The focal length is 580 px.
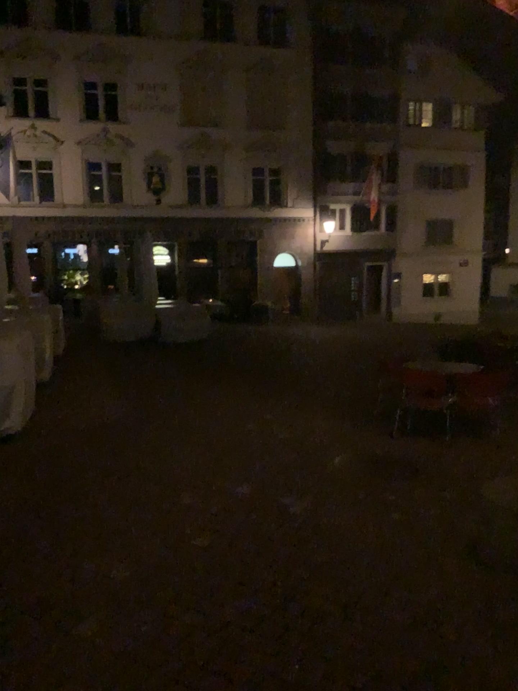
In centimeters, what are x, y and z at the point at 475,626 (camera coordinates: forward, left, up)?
(267, -101, -134)

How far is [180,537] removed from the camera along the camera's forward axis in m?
3.42

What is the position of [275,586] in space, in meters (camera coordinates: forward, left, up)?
(2.93, -0.09, -1.26)

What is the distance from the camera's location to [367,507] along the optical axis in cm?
403

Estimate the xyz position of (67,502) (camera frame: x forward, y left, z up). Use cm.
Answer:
(385, 127, -110)

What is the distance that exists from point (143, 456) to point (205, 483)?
780mm

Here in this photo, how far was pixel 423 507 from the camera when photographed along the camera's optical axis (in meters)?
4.07

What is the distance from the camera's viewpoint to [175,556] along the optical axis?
3182 millimetres

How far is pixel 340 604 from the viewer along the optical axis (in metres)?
2.79

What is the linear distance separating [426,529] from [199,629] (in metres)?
1.79

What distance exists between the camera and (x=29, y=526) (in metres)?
3.46

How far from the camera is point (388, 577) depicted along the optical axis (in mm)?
3074

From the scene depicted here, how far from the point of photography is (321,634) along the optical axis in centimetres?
254

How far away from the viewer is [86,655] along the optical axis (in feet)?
7.62
